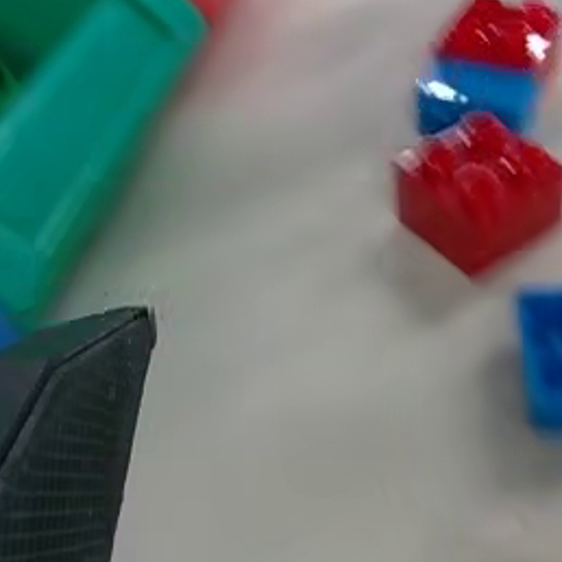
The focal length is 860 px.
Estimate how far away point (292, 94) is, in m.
0.27
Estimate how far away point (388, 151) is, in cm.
24.9
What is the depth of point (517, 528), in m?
0.16
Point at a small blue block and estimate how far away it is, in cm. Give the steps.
Pixel: (458, 88)
Edges: (419, 95), (539, 95)
Size in the image = 539 - 419 = 120 px
True size ≈ 3.3 cm
Distance from the camera = focal length * true size / size in the image = 860 * 3.3 / 120 = 23.6 cm
